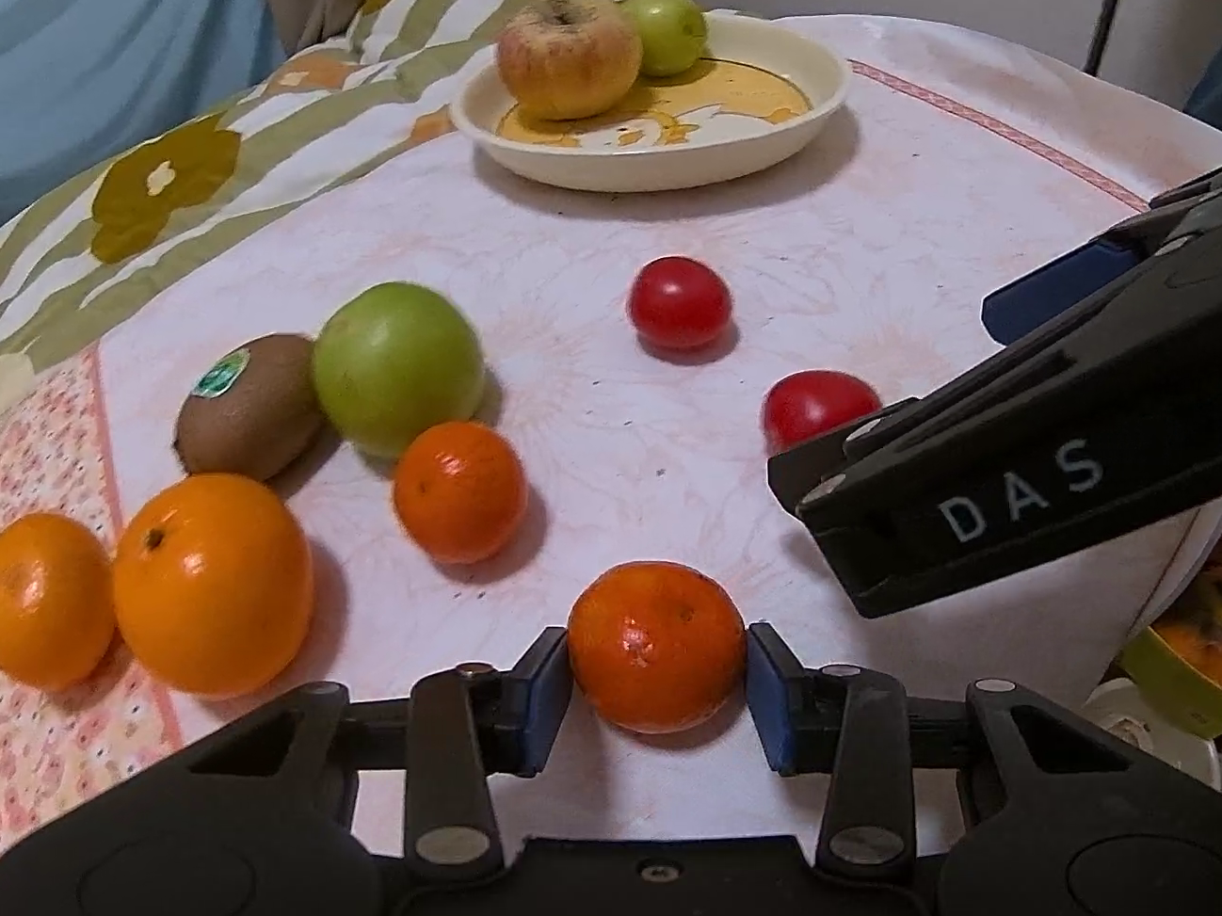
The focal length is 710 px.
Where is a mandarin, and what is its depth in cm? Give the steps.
Location: (658, 648)
Opposite edges: (568, 652), (746, 643)
Apparent size = sqrt((746 - 568)**2 + (652 - 643)**2) = 178 px
True size ~ 3.6 cm
Distance = focal length * true size / apparent size = 710 * 3.6 / 178 = 14.4 cm
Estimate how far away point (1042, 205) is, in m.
0.280
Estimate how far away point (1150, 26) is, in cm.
57.2
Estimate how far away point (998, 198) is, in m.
0.283
